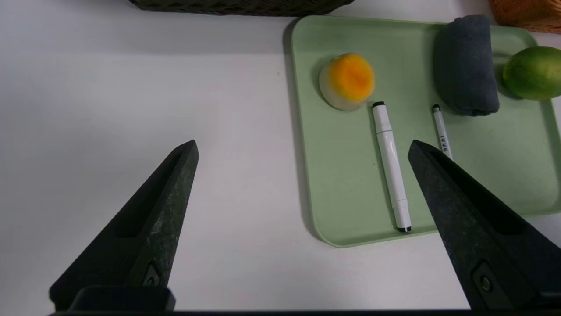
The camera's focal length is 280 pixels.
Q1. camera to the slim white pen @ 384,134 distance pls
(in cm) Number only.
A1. 33.1

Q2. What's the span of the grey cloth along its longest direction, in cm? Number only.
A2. 12.2

